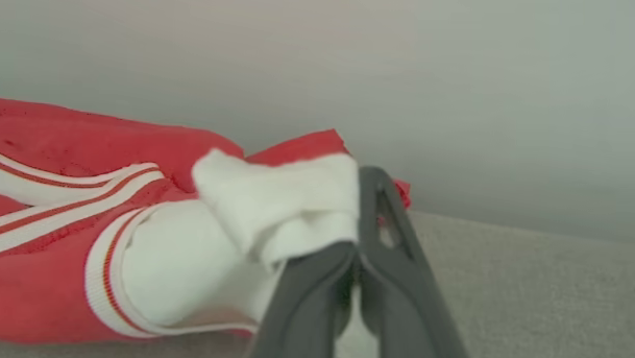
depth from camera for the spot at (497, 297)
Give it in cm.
24.5cm
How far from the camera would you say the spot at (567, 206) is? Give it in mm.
459mm
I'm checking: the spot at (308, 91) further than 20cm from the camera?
yes
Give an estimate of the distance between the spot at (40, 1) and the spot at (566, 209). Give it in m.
0.483m
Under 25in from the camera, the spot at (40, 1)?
yes
